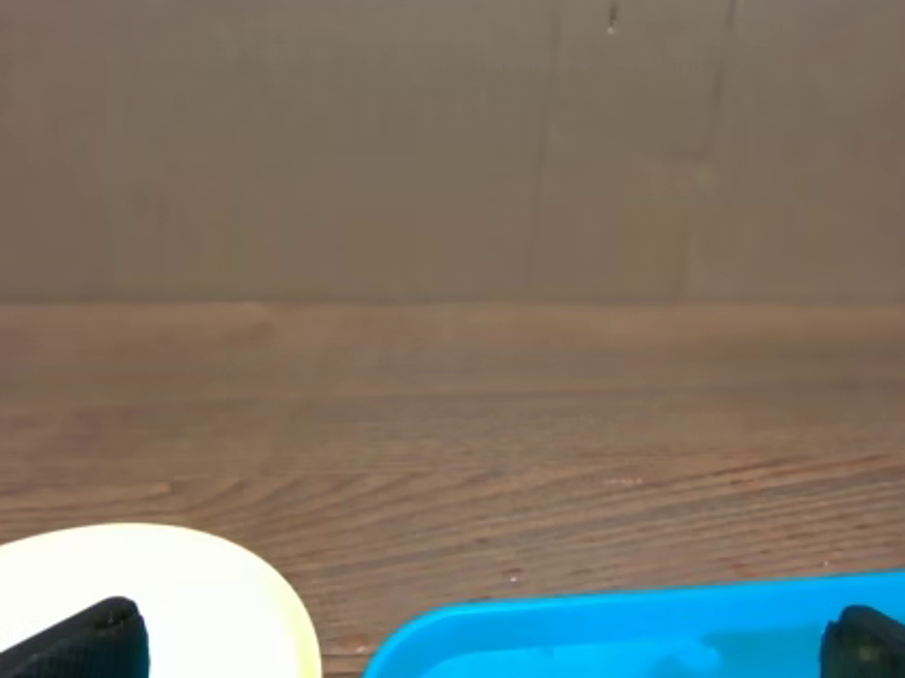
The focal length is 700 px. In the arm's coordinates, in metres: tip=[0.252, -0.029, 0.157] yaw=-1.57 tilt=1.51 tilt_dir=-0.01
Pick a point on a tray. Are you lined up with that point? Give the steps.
Tray: pixel (658, 668)
Spot straight below the gripper: below the picture
Gap right in the picture ≈ 0.086 m
Gap up in the picture ≈ 0.131 m
Picture right, in the arm's axes = (cos(yaw), sin(yaw)) = (cos(-1.57), sin(-1.57)) = (0.001, -1.000)
Picture up, in the arm's axes = (-sin(yaw), cos(yaw)) = (1.000, 0.001)
Move = gap right × picture right + gap up × picture up = 0.086 × (0.001, -1.000) + 0.131 × (1.000, 0.001) = (0.131, -0.086) m
Target = tip + move = (0.252, -0.029) + (0.131, -0.086) = (0.383, -0.115) m
Length of the move = √(0.131² + (-0.086)²) = 0.157 m
Lined up (within 0.02 m)? 0.157 ≥ 0.02, so no
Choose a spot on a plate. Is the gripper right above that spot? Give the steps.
Plate: pixel (164, 627)
Spot straight below the gripper: below the picture
Gap right in the picture ≈ -0.116 m
Gap up in the picture ≈ 0.130 m
Picture right, in the arm's axes = (cos(yaw), sin(yaw)) = (cos(-1.57), sin(-1.57)) = (0.001, -1.000)
Picture up, in the arm's axes = (-sin(yaw), cos(yaw)) = (1.000, 0.001)
Move = gap right × picture right + gap up × picture up = -0.116 × (0.001, -1.000) + 0.130 × (1.000, 0.001) = (0.130, 0.116) m
Target = tip + move = (0.252, -0.029) + (0.130, 0.116) = (0.382, 0.087) m
Length of the move = √(0.130² + 0.116²) = 0.174 m
Lined up (within 0.02 m)? 0.174 ≥ 0.02, so no
